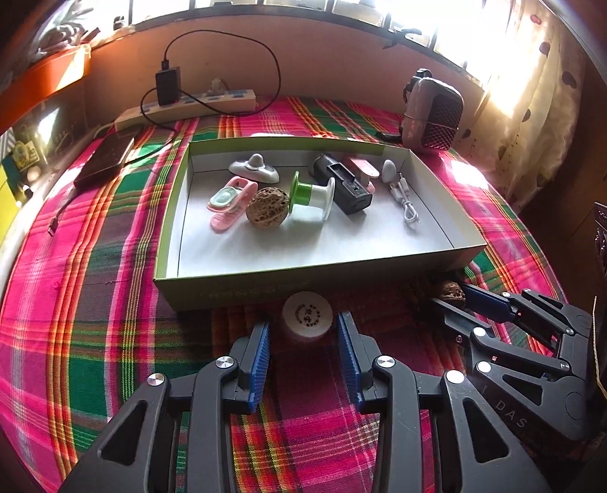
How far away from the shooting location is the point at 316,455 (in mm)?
88

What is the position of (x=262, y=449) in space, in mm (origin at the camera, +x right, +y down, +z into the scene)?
(-20, 96, 87)

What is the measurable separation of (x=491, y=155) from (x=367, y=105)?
441 millimetres

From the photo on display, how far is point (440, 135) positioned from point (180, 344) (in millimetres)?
419

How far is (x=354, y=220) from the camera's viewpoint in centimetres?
19.1

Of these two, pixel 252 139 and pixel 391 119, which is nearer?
pixel 252 139

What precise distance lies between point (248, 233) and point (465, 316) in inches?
6.12

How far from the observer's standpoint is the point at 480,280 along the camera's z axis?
17.6 centimetres

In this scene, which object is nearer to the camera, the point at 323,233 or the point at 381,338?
the point at 381,338

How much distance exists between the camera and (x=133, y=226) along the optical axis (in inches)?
6.16

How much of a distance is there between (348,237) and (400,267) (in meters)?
0.053

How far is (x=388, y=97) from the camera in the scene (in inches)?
17.69

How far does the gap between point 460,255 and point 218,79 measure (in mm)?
447

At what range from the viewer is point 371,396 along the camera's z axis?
2.59 inches

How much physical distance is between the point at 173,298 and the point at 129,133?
31.3 centimetres

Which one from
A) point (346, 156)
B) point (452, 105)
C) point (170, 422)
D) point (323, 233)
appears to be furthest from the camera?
point (452, 105)

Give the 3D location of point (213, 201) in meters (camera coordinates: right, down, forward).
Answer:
(-0.061, -0.038, 0.148)

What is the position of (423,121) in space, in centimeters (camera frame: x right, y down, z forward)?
(17.8, -20.2, 26.9)

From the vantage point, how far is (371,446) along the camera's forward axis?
92 mm

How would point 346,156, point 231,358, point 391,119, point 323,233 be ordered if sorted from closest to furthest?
point 231,358
point 323,233
point 346,156
point 391,119

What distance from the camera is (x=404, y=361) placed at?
126 millimetres

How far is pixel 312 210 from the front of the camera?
0.190 m

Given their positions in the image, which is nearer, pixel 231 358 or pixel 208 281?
pixel 231 358
